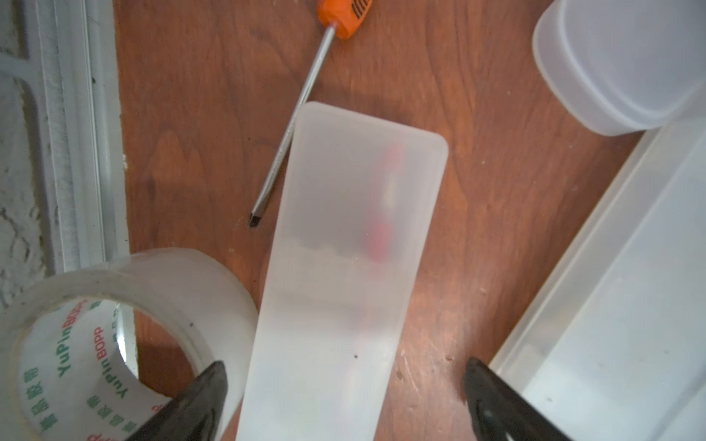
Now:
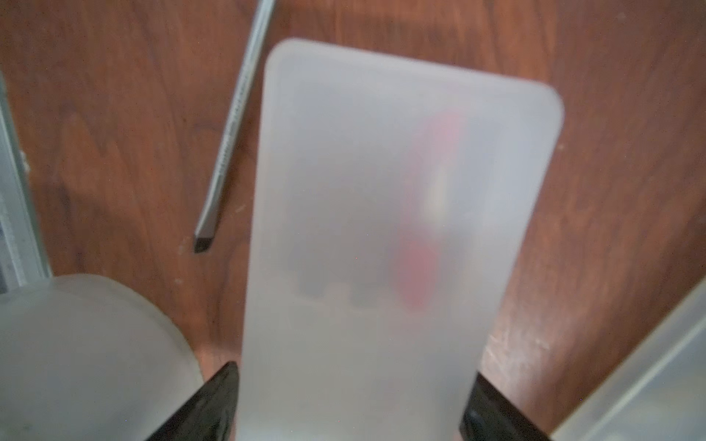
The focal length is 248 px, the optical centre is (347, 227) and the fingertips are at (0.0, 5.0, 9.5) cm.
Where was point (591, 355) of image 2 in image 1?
[513, 297]
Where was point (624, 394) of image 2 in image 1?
[532, 319]
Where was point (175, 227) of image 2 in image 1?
[233, 210]
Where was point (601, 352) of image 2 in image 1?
[519, 295]
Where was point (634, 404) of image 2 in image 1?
[537, 323]
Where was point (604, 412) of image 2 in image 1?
[521, 333]
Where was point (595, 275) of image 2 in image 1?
[510, 242]
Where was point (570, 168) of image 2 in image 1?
[489, 175]
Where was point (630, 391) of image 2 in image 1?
[535, 316]
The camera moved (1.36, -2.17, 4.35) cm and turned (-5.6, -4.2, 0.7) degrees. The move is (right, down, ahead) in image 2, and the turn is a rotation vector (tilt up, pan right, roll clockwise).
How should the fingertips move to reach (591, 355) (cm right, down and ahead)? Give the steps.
Match in image 1: (513, 297)
Lens distortion: small
Corrected for the turn = (513, 297) rotated by (5.6, 4.2, -0.7) degrees = (537, 272)
Disparity in y = 272 − 355 = -83 px
Pixels from centre = 272 − 227 = 45 px
Depth = (focal length × move down − pixels from centre × move ahead) / disparity = (248 × (-2.17) − 45 × 4.35) / (-83) = (-538.16 − 195.75) / (-83) = -733.91 / (-83) = 8.8 cm
Right of the camera ≈ 8.7 cm
Down from the camera ≈ 4.3 cm
From the fingertips = (right, down, depth) − fingertips = (8.7, 4.3, 8.8) − (0.0, 5.0, 9.5) = (8.7, -0.7, -0.7) cm
Would the fingertips close on that exact spot? no
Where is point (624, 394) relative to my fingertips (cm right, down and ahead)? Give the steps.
Match in image 1: (532, 319)
Lens distortion: small
Corrected for the turn = (532, 319) rotated by (5.6, 4.2, -0.7) degrees = (556, 294)
Disparity in y = 294 − 394 = -100 px
Pixels from centre = 294 − 227 = 67 px
Depth = (focal length × move down − pixels from centre × move ahead) / disparity = (248 × (-2.17) − 67 × 4.35) / (-100) = (-538.16 − 291.45) / (-100) = -829.61 / (-100) = 8.3 cm
Right of the camera ≈ 9.3 cm
Down from the camera ≈ 5.2 cm
From the fingertips = (right, down, depth) − fingertips = (9.3, 5.2, 8.3) − (0.0, 5.0, 9.5) = (9.3, 0.2, -1.2) cm
Would the fingertips close on that exact spot? no
